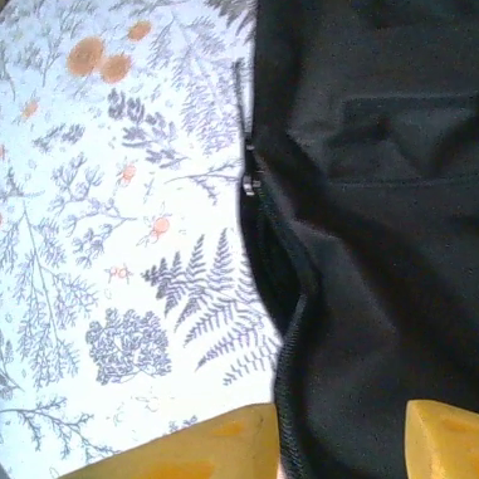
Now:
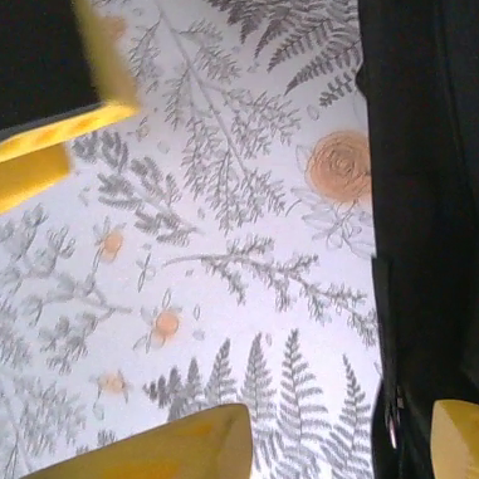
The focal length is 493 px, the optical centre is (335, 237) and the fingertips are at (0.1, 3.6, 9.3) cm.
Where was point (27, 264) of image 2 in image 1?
[69, 193]
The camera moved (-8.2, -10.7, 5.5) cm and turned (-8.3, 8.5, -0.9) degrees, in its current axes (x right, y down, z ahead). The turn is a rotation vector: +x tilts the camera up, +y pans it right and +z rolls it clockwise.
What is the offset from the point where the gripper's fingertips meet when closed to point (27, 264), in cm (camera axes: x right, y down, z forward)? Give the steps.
In image 1: (69, 193)
Lens distortion: small
With the camera's turn undone = (69, 193) rotated by (8.3, -8.5, 0.9) degrees = (-42, 106)
Parallax in y = 106 − 264 = -158 px
Pixels from centre = 106 − 237 = -131 px
Depth = (focal length × move down − pixels from centre × move ahead) / parallax = (493 × (-10.7) − (-131) × 5.5) / (-158) = (-5275.1 − (-720.5)) / (-158) = -4554.6 / (-158) = 28.8 cm
Right of the camera ≈ -18.2 cm
Down from the camera ≈ 1.6 cm
Offset = (right, down, depth) − fingertips = (-18.2, 1.6, 28.8) − (0.1, 3.6, 9.3) = (-18.3, -2.0, 19.5) cm
Between the fingers? no
